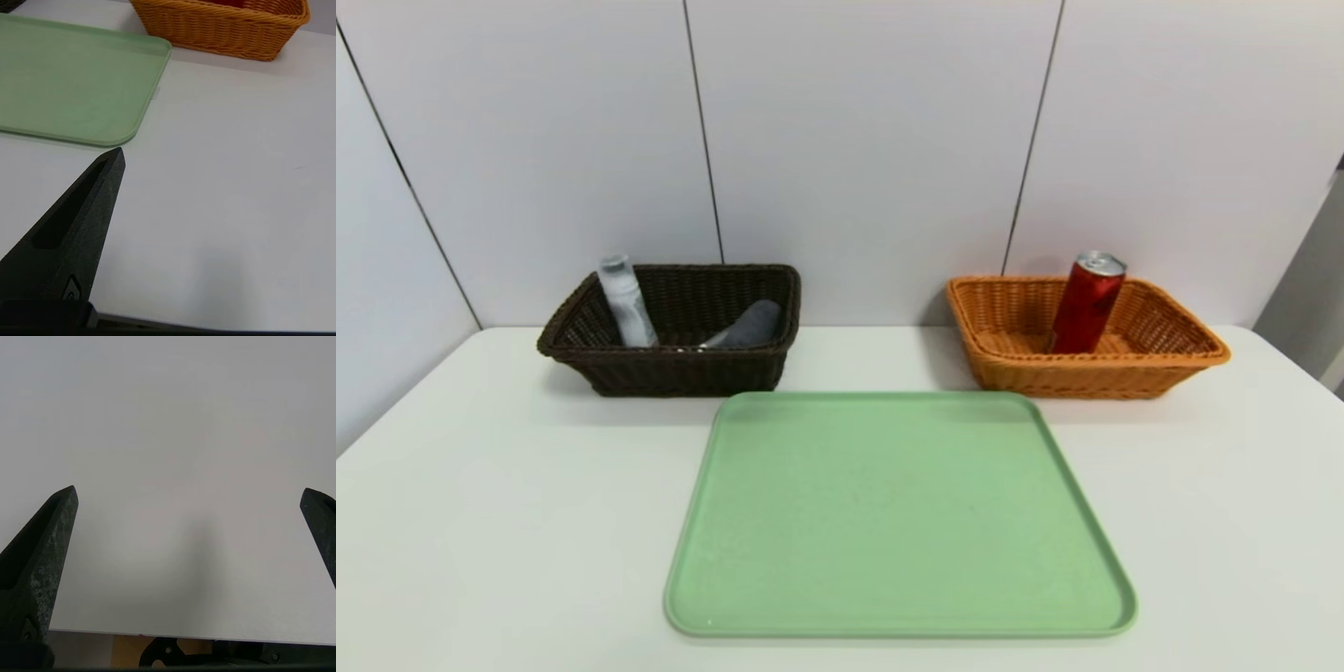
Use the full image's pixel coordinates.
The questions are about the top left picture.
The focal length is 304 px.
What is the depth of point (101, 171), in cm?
10.4
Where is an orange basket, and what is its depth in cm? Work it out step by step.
Position in the image: (219, 23)
Opposite edges: (146, 30), (296, 30)
Apparent size = 296 - 146 = 150 px
Physical size ≈ 24.4 cm
Depth = focal length * physical size / apparent size = 304 * 24.4 / 150 = 49.5 cm
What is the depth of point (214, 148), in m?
0.37
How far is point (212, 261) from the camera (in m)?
0.27
